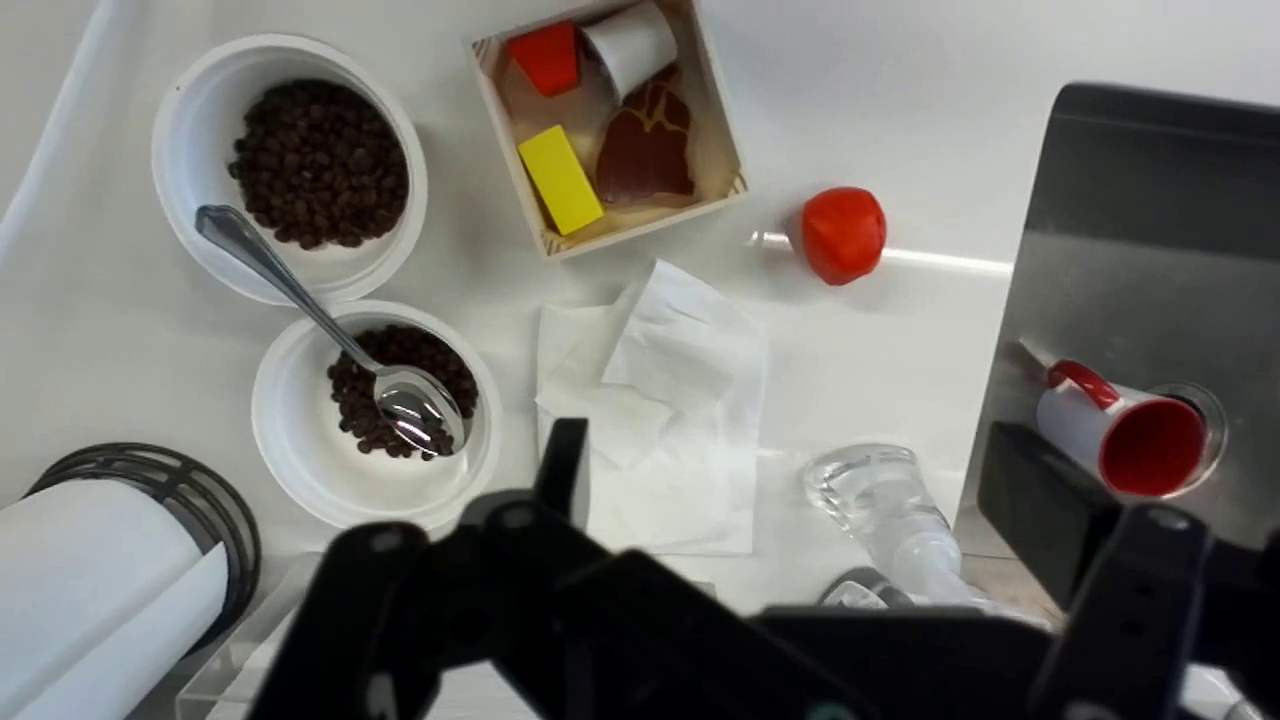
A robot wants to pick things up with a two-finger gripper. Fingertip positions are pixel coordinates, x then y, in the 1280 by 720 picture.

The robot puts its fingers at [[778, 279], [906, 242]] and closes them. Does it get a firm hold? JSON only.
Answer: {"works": true}

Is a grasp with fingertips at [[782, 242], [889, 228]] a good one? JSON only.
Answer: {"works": true}

